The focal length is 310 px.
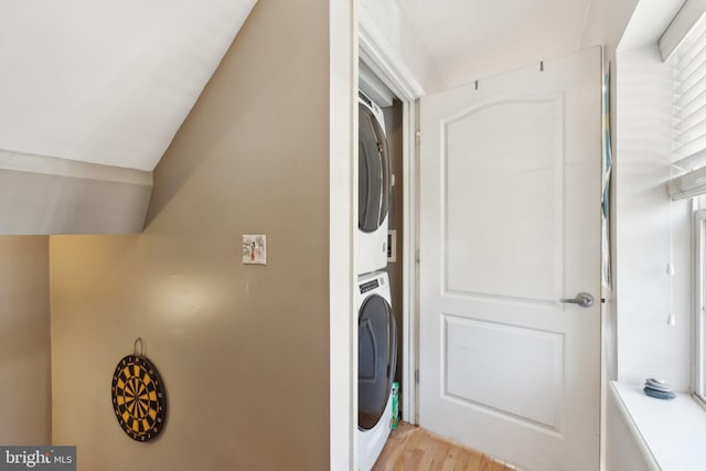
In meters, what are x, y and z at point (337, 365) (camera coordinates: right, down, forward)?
(-0.05, 0.43, 1.03)

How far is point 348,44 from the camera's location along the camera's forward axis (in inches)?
43.0

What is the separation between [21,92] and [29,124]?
0.12 m

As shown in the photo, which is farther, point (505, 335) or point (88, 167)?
point (505, 335)

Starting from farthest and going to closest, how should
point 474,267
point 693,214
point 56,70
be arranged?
point 474,267 → point 693,214 → point 56,70

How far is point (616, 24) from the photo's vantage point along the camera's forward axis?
3.96 ft

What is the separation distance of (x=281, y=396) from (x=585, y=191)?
1548mm

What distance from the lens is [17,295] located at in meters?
1.74

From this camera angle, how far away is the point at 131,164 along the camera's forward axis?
1.32 metres

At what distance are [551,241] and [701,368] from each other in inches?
26.3

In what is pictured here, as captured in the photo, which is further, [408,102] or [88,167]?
[408,102]

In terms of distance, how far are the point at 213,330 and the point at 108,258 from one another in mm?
789

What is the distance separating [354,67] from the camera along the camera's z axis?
3.65 feet

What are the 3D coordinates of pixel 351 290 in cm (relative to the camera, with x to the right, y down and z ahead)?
(-1, 20, 112)

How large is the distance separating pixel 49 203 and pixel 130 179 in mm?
277

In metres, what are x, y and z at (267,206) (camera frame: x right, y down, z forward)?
(-0.30, -0.10, 1.11)

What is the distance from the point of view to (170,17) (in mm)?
957

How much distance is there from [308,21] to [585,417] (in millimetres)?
2009

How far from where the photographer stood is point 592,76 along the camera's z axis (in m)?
1.41

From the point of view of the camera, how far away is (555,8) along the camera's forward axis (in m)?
1.65

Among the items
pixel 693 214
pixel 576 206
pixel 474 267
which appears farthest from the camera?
pixel 474 267

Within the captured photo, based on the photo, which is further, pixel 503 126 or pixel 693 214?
pixel 503 126

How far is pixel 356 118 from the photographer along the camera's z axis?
113 centimetres
